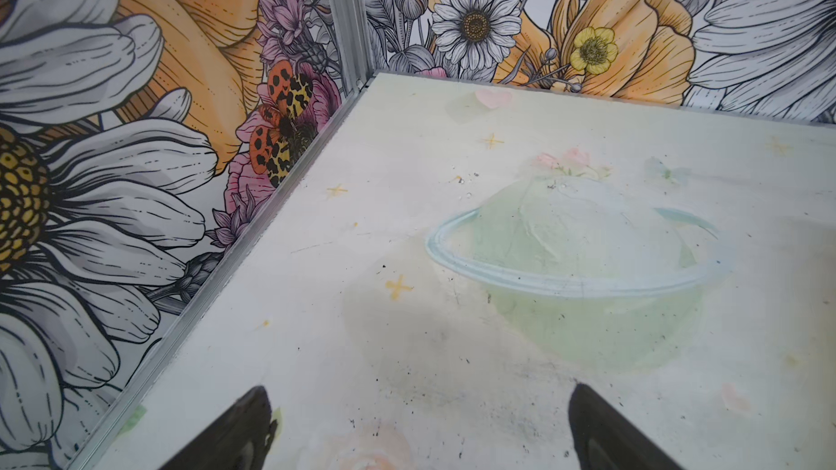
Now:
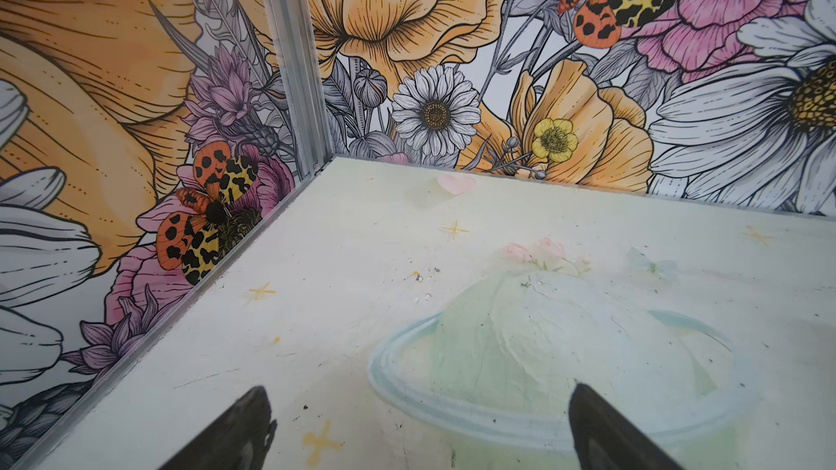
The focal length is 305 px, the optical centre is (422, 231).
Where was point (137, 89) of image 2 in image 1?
[224, 14]
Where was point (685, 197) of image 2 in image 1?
[719, 109]
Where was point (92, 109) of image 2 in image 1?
[199, 36]
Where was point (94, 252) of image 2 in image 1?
[214, 157]
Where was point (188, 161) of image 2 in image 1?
[264, 80]
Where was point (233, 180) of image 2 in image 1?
[295, 97]
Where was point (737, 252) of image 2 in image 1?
[752, 161]
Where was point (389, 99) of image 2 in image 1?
[429, 9]
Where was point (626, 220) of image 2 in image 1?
[653, 131]
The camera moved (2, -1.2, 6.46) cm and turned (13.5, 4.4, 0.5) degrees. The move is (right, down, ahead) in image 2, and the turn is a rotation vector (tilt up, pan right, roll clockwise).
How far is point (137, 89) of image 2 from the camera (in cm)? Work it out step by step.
In image 1: (224, 14)
Lens distortion: small, but non-square pixels can throw off triangulation
Depth by eye ≈ 25.1 cm
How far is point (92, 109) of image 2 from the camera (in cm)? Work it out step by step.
In image 1: (199, 36)
Lens distortion: small, but non-square pixels can throw off triangulation
Depth by eye ≈ 22.4 cm
